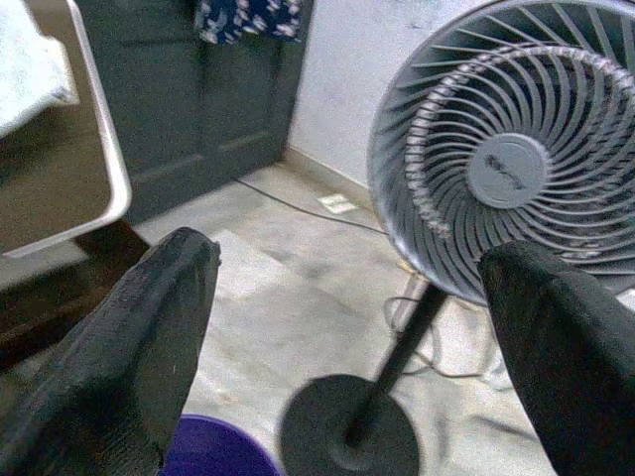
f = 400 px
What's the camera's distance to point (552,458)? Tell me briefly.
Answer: Estimated at 7.3 centimetres.
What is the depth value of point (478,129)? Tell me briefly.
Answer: The depth is 34.1 centimetres.
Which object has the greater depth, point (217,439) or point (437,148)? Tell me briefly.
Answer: Point (217,439), I'd say.
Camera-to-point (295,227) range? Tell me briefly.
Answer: It's about 125.9 centimetres away.
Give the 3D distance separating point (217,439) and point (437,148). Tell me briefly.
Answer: Approximately 44.3 centimetres.
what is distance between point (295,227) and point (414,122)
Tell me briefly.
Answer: It comes to 90.5 centimetres.
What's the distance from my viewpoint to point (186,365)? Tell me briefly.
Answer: 7.9 centimetres.
